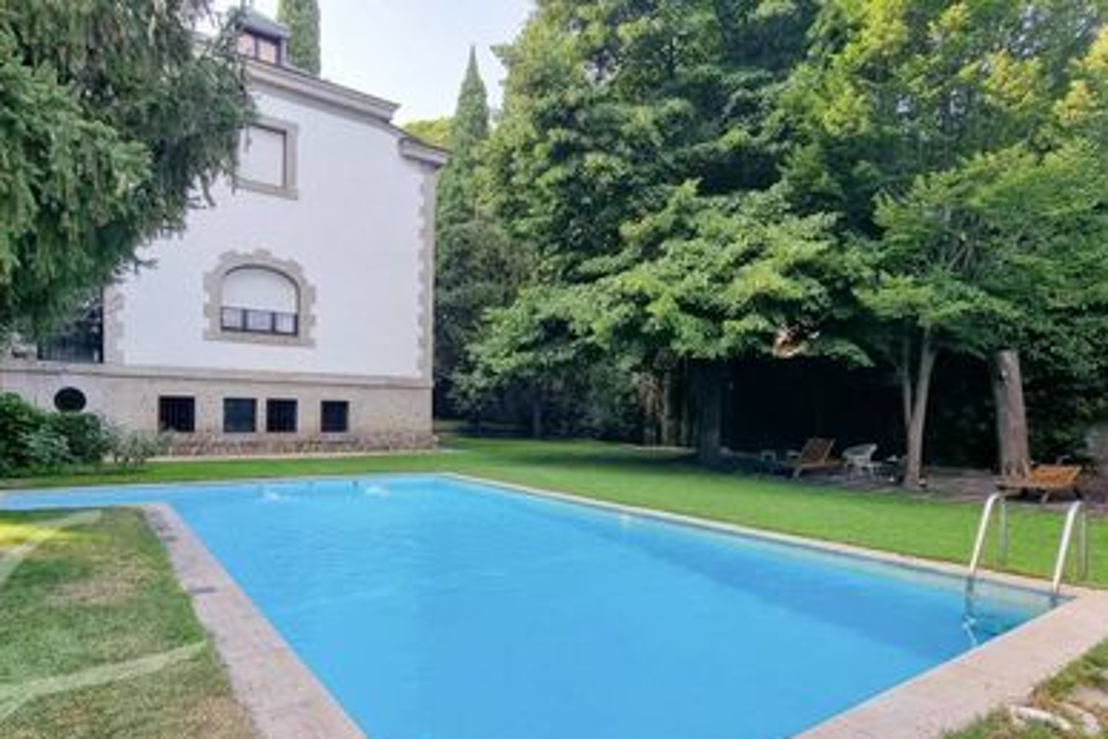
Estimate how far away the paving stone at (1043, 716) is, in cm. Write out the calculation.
Edges: (1007, 712), (1071, 724)
Actual size ≈ 34.1 cm
Apparent size = √((1071 - 1007)² + (724 - 712)²) = 65 px
Focal length ≈ 700 px
Distance from the camera = focal length · actual size / apparent size = 700 · 34.1 / 65 = 367.2 cm
